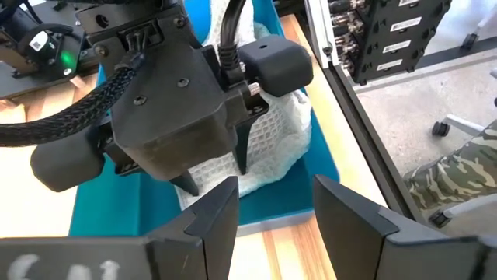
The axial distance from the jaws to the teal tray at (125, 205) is 10.4 centimeters.
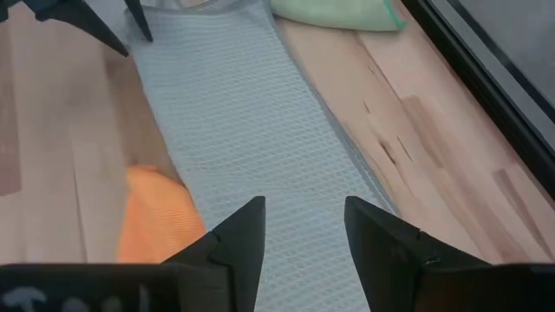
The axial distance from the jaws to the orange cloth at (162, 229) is 11.2 centimeters.
